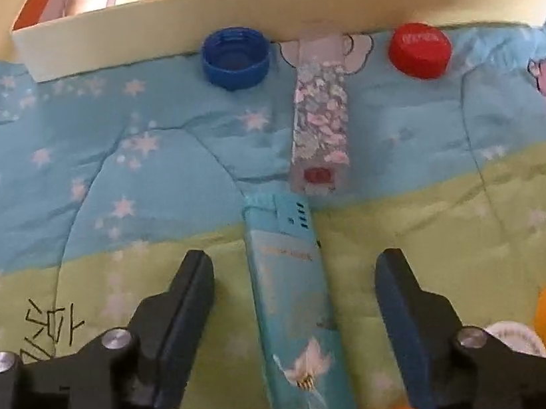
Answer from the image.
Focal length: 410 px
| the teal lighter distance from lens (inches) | 4 |
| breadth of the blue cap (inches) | 1 |
